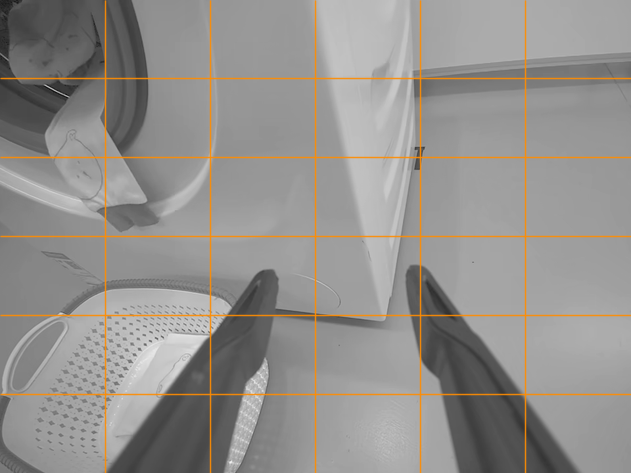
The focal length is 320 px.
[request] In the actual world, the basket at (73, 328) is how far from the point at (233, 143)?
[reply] Roughly 38 centimetres in a straight line.
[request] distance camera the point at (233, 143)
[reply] Depth: 25 centimetres.
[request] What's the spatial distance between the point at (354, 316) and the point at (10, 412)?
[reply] About 41 centimetres apart.
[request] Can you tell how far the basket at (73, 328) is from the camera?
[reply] Around 45 centimetres.
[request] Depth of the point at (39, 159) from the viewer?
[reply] 38 centimetres from the camera.
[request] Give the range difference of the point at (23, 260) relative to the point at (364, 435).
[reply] About 46 centimetres further away.
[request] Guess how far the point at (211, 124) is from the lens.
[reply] The camera is 25 centimetres from the point at (211, 124).
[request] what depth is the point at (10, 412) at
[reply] Looks like 38 centimetres.
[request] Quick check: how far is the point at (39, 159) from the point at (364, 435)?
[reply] It's about 49 centimetres.
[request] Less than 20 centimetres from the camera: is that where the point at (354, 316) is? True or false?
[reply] False
